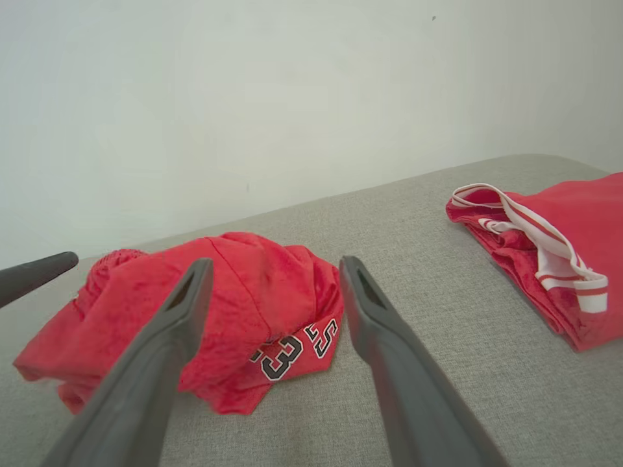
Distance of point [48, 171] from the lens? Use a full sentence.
The estimated depth of point [48, 171] from the camera is 23.9 inches.
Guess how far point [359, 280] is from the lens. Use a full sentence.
Relative to the camera, point [359, 280] sits at a depth of 3.8 inches.
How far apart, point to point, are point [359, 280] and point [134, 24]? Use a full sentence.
Point [359, 280] and point [134, 24] are 24.6 inches apart.
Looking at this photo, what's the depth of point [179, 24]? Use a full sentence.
Seen from the camera, point [179, 24] lies at a depth of 20.3 inches.
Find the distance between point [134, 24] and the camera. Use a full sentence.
The camera sees point [134, 24] at a depth of 20.2 inches.
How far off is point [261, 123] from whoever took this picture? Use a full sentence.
In this image, the depth of point [261, 123] is roughly 23.1 inches.
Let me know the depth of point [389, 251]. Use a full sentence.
From the viewpoint of this photo, point [389, 251] is 11.9 inches away.
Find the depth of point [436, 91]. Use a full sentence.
Looking through the camera, point [436, 91] is about 22.6 inches away.
